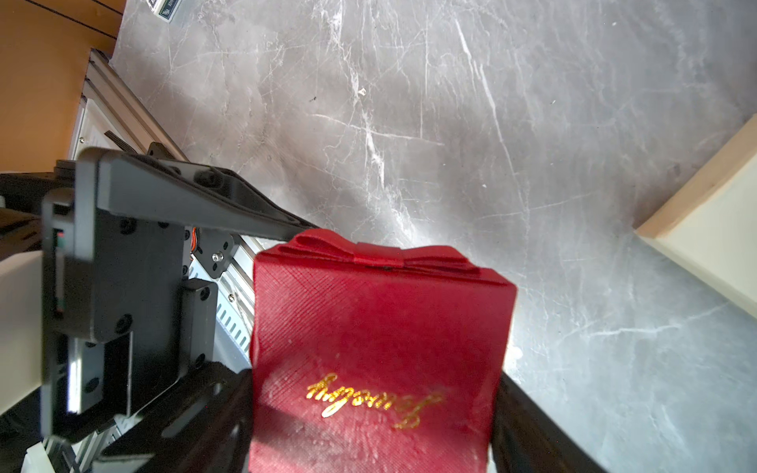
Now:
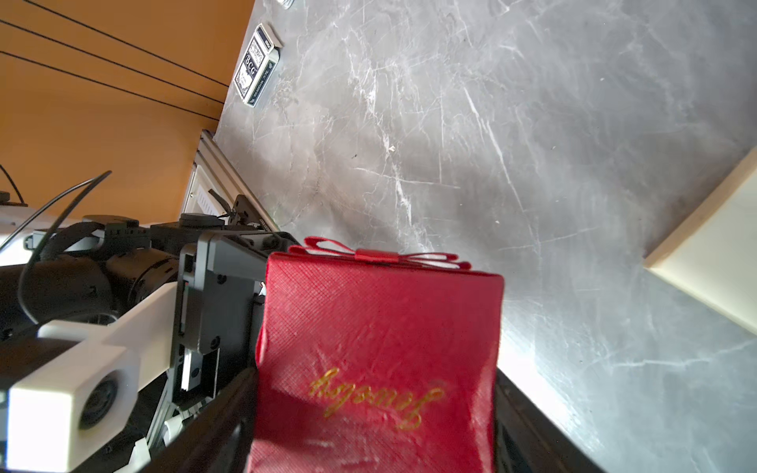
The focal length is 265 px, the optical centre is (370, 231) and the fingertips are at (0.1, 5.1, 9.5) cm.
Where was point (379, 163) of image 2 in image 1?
[345, 110]
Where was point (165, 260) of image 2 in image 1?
[23, 222]
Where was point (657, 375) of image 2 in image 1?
[629, 342]
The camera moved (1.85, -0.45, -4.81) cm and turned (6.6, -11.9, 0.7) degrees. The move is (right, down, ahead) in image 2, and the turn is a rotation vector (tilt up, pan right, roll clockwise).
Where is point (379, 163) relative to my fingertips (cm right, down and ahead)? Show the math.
Same point in image 1: (345, 110)
Lens distortion: small
With the camera's turn undone = (345, 110) rotated by (-6.6, 11.9, -0.7) degrees = (399, 145)
Parallax in x = 399 - 379 = 20 px
Pixels from centre = 399 - 370 = 29 px
Depth = (focal length × move right - pixels from centre × move ahead) / parallax = (265 × 1.85 - 29 × (-4.81)) / 20 = (490.25 - (-139.49)) / 20 = 629.74 / 20 = 31.5 cm
Right of the camera ≈ 1.0 cm
Down from the camera ≈ -7.4 cm
From the fingertips = (right, down, depth) - fingertips = (1.0, -7.4, 31.5) - (0.1, 5.1, 9.5) = (0.9, -12.5, 22.0) cm
Is that point where the fingertips would close? no
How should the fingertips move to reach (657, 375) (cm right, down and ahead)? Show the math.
Same point in image 1: (629, 342)
Lens distortion: small
With the camera's turn undone = (629, 342) rotated by (-6.6, 11.9, -0.7) degrees = (796, 416)
Parallax in x = 796 - 657 = 139 px
Pixels from centre = 796 - 370 = 426 px
Depth = (focal length × move right - pixels from centre × move ahead) / parallax = (265 × 1.85 - 426 × (-4.81)) / 139 = (490.25 - (-2049.06)) / 139 = 2539.31 / 139 = 18.3 cm
Right of the camera ≈ 19.8 cm
Down from the camera ≈ 9.4 cm
From the fingertips = (right, down, depth) - fingertips = (19.8, 9.4, 18.3) - (0.1, 5.1, 9.5) = (19.7, 4.3, 8.8) cm
Is that point where the fingertips would close? no
